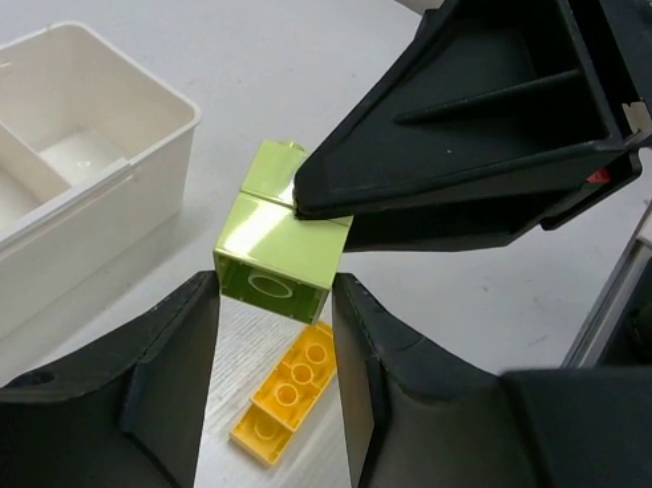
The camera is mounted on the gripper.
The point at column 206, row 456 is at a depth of 297 mm.
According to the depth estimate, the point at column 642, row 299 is 436 mm from the camera.
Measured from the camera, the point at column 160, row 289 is 351 mm away.
